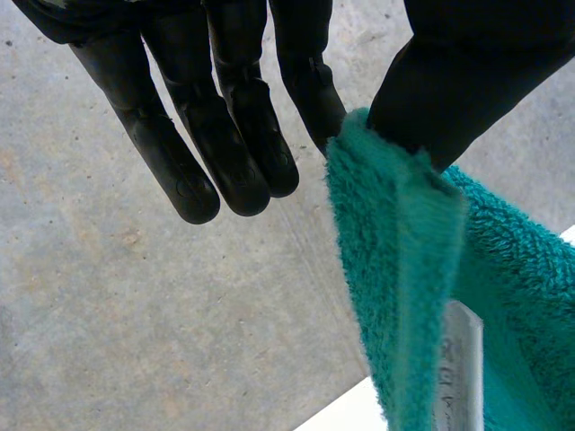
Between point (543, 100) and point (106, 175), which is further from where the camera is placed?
point (543, 100)

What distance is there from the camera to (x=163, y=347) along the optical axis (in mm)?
550

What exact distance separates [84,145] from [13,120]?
99mm

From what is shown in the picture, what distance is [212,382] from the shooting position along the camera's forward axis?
0.57 meters

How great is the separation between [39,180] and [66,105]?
11.9 centimetres

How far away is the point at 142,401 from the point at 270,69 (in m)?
0.58

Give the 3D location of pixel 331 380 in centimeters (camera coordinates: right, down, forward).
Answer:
(7.6, 29.0, 62.8)

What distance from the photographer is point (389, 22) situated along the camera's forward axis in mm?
707

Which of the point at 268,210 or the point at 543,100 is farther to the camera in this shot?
the point at 543,100

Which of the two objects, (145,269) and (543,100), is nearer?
(145,269)

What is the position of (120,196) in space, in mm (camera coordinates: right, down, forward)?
(-259, -35, 544)

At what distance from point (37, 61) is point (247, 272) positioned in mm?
452

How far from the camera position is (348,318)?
25.32 inches

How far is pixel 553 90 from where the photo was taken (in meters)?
0.83

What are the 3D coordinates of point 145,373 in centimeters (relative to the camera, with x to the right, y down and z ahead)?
(-21.9, 23.9, 54.0)

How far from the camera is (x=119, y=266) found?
538mm

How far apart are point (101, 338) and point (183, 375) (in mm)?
136

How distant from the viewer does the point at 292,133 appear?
0.63m

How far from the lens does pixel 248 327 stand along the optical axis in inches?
23.23

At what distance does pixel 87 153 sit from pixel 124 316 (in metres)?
0.26

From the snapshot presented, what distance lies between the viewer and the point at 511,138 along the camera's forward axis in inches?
31.19
